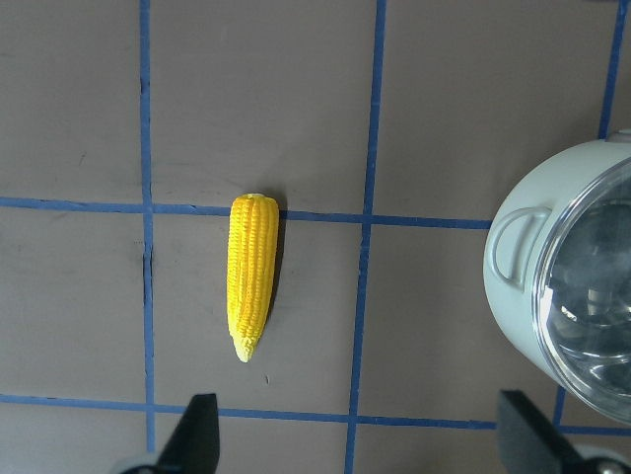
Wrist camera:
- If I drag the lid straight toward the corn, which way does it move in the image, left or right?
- Left.
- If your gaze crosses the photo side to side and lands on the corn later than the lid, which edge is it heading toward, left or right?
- Left.
